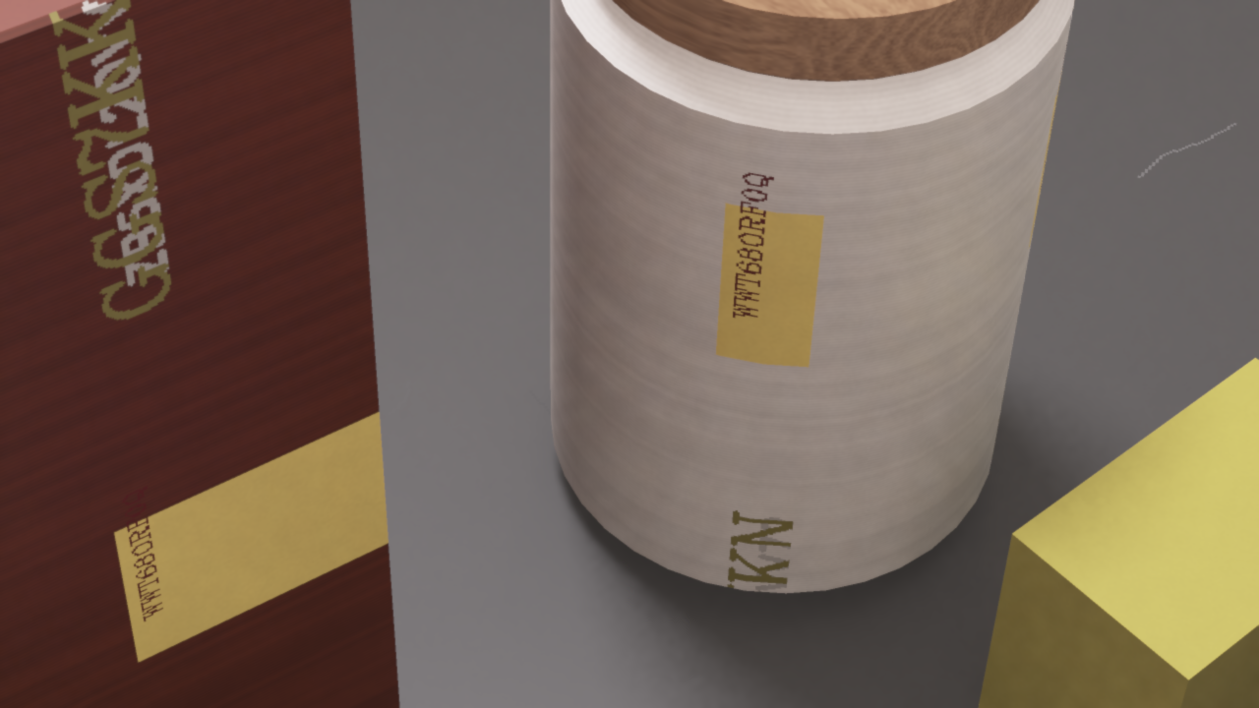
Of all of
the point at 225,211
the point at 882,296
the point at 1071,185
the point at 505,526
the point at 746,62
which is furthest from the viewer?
the point at 1071,185

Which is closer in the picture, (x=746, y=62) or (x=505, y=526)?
(x=746, y=62)

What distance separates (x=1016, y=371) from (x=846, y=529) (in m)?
0.068

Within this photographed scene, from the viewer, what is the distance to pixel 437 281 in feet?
1.675

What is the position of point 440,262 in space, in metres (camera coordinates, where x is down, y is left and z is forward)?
(-0.017, 0.035, 0.514)

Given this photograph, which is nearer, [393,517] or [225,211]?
[225,211]

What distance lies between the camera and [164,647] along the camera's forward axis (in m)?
0.386

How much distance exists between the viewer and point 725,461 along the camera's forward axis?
43.4cm

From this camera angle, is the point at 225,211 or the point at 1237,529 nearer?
the point at 225,211

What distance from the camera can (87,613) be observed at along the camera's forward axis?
1.220 feet

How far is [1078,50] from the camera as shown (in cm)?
55.8

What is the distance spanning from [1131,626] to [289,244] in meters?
0.139

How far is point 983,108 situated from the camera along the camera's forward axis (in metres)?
0.386

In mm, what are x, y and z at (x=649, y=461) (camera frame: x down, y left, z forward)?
(17, -3, 442)

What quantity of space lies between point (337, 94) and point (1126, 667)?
152mm

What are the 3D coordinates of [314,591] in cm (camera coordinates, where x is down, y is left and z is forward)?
(3.4, 4.5, 39.8)

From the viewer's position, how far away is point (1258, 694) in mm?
425

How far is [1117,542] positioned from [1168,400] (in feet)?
0.281

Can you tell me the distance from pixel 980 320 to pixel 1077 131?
12.7 cm

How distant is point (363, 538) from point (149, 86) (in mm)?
100

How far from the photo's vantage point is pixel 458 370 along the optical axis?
1.627 ft

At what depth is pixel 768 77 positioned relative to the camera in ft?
1.248

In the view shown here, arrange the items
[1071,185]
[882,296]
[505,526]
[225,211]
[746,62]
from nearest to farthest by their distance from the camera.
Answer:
[225,211] → [746,62] → [882,296] → [505,526] → [1071,185]
